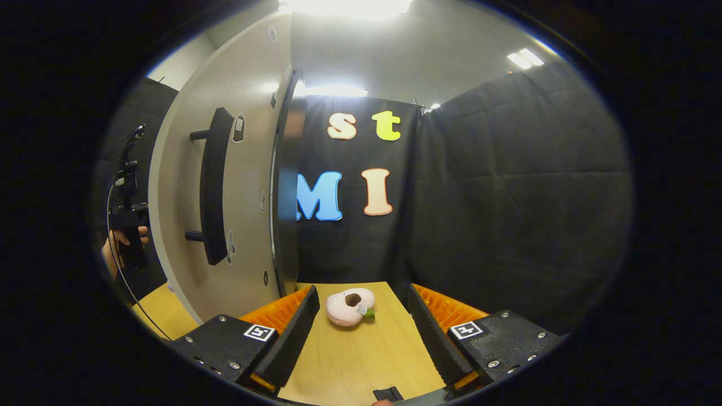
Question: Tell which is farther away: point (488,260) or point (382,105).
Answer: Point (382,105)

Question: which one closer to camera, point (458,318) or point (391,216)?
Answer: Point (458,318)

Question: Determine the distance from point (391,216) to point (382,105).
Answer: 89.1cm

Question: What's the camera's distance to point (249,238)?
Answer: 27.5cm

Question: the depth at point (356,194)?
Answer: 99.0cm

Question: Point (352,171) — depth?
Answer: 99.9cm

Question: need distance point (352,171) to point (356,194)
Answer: 14.9cm

